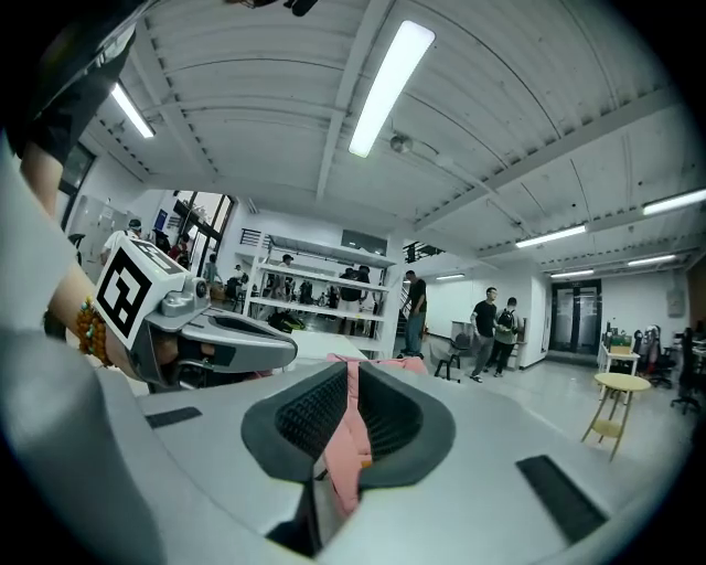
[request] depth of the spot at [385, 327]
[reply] About 2.6 metres.
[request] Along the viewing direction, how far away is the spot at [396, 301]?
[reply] Depth: 2.5 metres.
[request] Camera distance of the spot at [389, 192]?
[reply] 2.5 metres or so.
